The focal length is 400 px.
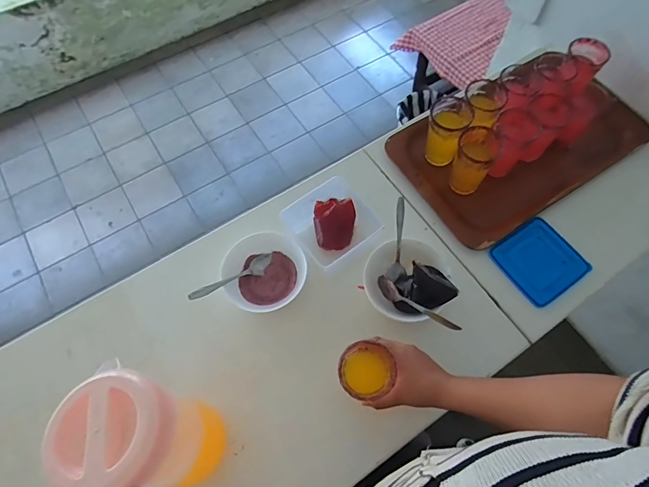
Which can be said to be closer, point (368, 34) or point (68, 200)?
point (68, 200)

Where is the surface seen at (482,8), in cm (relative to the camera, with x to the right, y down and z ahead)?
(62.5, -92.8, 155.0)

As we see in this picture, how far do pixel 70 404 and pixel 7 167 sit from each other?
5.843 ft

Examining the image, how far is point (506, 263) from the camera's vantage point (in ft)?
2.36

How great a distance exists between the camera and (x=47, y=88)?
1915 mm

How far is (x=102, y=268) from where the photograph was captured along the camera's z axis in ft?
5.19

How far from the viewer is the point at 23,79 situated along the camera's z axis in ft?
6.02

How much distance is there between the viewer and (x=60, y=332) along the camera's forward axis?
69.8 centimetres

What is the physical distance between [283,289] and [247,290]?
6.3 cm

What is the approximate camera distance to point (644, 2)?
0.68 meters

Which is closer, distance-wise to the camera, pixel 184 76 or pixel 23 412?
pixel 23 412

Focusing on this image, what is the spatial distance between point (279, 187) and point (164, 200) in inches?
18.68

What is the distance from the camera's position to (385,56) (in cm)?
198.4

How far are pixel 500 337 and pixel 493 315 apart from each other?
4.0 cm

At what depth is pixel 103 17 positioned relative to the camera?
1.83m

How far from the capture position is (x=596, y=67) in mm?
784

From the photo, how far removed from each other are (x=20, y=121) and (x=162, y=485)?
201.0cm

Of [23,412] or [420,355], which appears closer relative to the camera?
[420,355]

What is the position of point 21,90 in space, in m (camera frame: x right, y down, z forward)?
(-1.340, -0.677, 1.853)

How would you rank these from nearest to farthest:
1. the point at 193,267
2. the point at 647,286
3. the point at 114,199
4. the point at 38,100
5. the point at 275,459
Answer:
the point at 275,459
the point at 193,267
the point at 647,286
the point at 114,199
the point at 38,100

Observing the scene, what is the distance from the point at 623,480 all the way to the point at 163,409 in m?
0.41

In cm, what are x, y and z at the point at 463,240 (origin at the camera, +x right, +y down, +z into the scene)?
(26.2, -0.6, 73.7)

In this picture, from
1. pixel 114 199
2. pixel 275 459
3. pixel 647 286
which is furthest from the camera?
pixel 114 199
